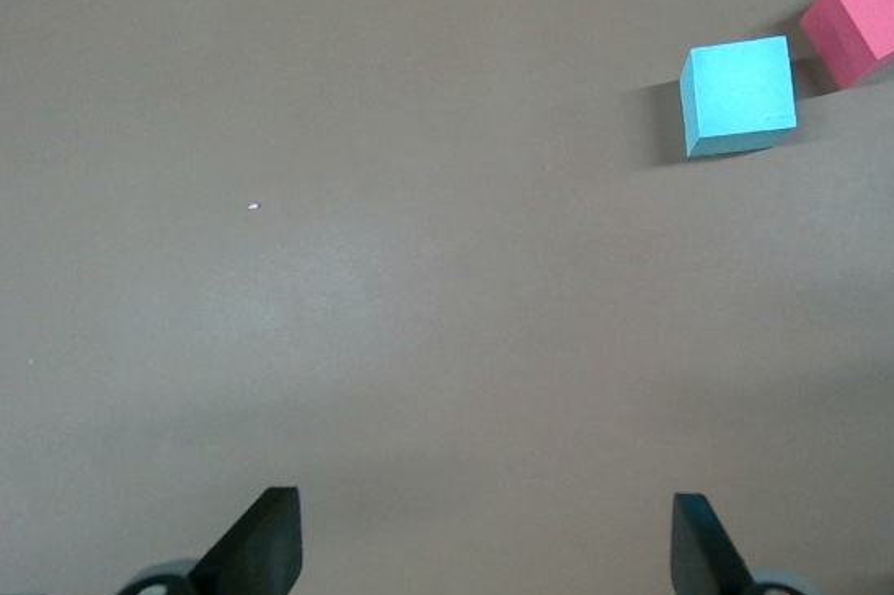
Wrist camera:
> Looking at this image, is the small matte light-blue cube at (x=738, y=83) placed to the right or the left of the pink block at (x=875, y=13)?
left
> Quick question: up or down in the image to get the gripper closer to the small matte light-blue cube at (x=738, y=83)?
up
